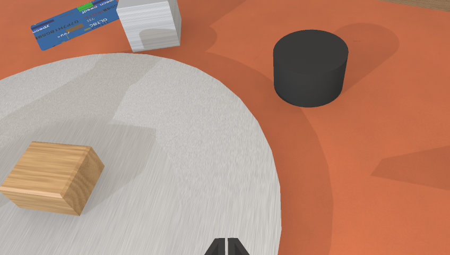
**what's the in-plane offset to the cap from the tool tip's line
Use millimeters.**
51 right, 58 up

**how much up/down does the arm need to go, in the gripper's frame, to face the card straight on
Use millimeters.**
95 up

**How far ahead, along the approach direction, is the cap from the gripper fingers? Use millimeters.**
99

**How far does the block near (53, 178) sit to either side of the jaws? Use millimeters.**
88 left

